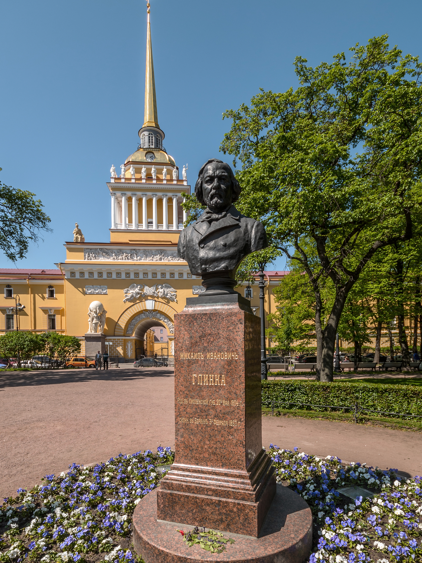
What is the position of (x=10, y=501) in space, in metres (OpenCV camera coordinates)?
(-2.86, 3.14, 4.31)

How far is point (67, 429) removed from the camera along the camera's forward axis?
8002 millimetres

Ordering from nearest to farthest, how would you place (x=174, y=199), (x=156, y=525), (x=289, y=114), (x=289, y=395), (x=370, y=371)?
(x=156, y=525) → (x=289, y=395) → (x=289, y=114) → (x=370, y=371) → (x=174, y=199)

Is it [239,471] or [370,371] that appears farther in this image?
[370,371]

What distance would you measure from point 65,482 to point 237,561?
344 centimetres

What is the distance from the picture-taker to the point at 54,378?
751 inches

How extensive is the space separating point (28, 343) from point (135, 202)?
85.5ft

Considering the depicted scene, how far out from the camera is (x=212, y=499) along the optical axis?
3.08m

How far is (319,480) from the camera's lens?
475 cm

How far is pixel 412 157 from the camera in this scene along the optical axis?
1032 cm

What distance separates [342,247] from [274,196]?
321 cm

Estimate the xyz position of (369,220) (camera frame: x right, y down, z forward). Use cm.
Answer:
(544, -207, 1115)

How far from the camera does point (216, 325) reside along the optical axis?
3440 millimetres

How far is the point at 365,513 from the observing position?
3.90 m

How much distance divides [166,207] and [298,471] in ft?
143

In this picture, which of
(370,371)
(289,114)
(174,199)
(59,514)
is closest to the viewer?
(59,514)

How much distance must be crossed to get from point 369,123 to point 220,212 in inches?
408

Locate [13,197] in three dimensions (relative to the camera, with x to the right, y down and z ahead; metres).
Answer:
(-11.49, -4.84, 18.59)

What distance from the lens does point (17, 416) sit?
30.7 feet

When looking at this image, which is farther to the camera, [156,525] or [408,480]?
[408,480]

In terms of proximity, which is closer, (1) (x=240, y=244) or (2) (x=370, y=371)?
(1) (x=240, y=244)

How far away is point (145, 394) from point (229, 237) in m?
11.2

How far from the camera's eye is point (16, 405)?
1089 cm
